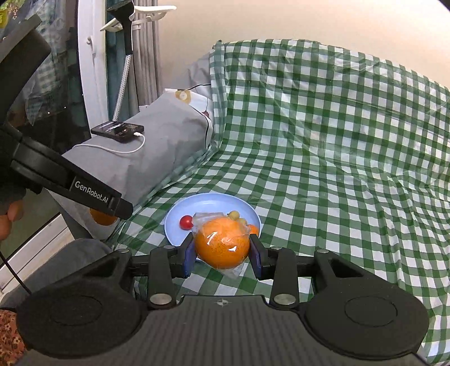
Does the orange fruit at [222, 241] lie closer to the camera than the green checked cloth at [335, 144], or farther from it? closer
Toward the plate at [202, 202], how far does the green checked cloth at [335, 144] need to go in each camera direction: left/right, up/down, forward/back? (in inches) left 17.5in, down 7.5in, back 6.6in
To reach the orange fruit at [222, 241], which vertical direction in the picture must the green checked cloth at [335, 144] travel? down
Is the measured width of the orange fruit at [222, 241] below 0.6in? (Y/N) N
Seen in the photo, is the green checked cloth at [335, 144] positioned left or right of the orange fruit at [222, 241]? right
